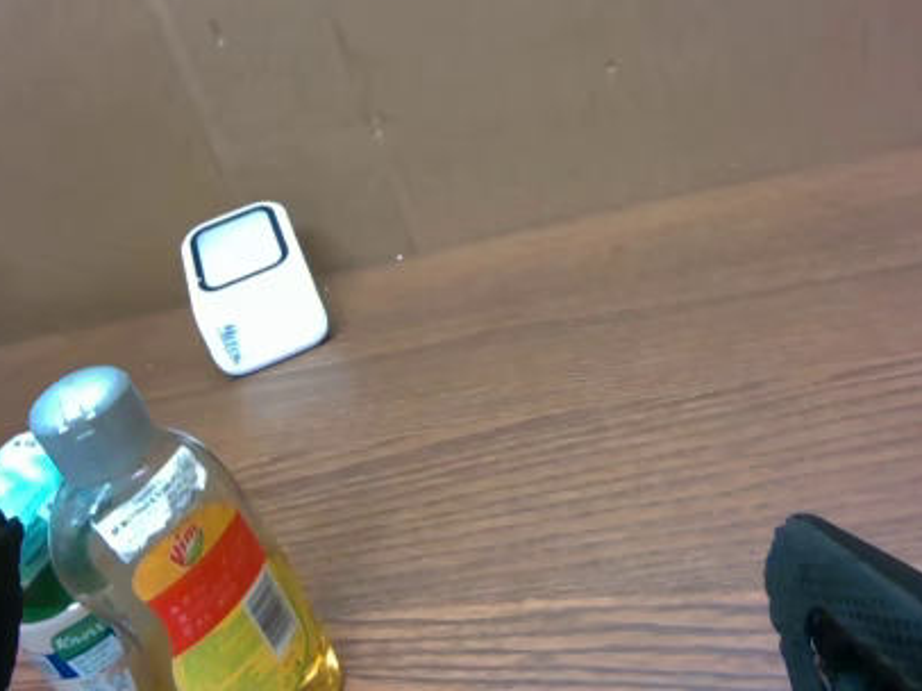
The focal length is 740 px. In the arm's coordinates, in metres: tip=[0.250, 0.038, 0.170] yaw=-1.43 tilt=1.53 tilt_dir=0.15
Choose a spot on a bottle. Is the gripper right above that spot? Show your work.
Bottle: at (166, 558)
Going straight down, the gripper lands: below the picture
Offset right in the picture ≈ -0.105 m
Offset up in the picture ≈ 0.094 m
Picture right, in the arm's axes = (cos(yaw), sin(yaw)) = (cos(-1.43), sin(-1.43)) = (0.140, -0.990)
Picture up, in the arm's axes = (-sin(yaw), cos(yaw)) = (0.990, 0.140)
Move = offset right × picture right + offset up × picture up = -0.105 × (0.140, -0.990) + 0.094 × (0.990, 0.140) = (0.078, 0.117) m
New position = tip + move = (0.250, 0.038) + (0.078, 0.117) = (0.328, 0.155) m
Distance to move = √(0.078² + 0.117²) = 0.141 m
Lined up (within 0.02 m)? 0.141 ≥ 0.02, so no
